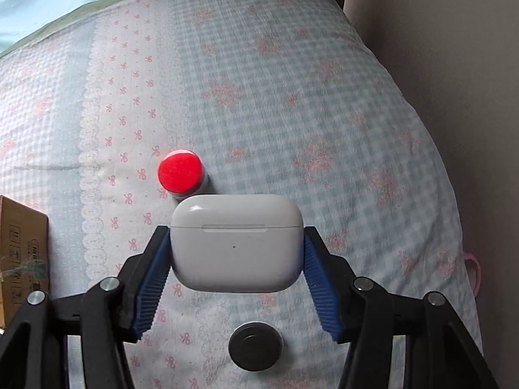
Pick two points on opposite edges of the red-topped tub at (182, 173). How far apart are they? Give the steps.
Actual size ≈ 5.3 cm
Edges: (160, 184), (203, 165)
Size in the image = √((203 - 160)² + (184 - 165)²) = 47 px
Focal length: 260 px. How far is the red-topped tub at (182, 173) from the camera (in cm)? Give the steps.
Depth = focal length · actual size / size in the image = 260 · 5.3 / 47 = 29.3 cm
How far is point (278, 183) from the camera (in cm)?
31.3
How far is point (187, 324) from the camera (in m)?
0.255
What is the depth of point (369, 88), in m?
0.363
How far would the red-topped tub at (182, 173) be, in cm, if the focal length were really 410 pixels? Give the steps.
Depth = focal length · actual size / size in the image = 410 · 5.3 / 47 = 46.2 cm
